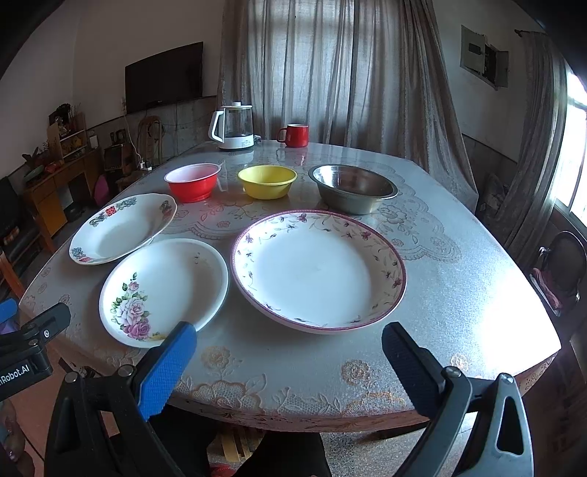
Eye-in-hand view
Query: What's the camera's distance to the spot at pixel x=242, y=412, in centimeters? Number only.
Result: 14.9
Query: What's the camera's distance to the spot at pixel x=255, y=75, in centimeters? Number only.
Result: 148.0
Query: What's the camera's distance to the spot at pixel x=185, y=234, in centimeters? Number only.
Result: 32.4
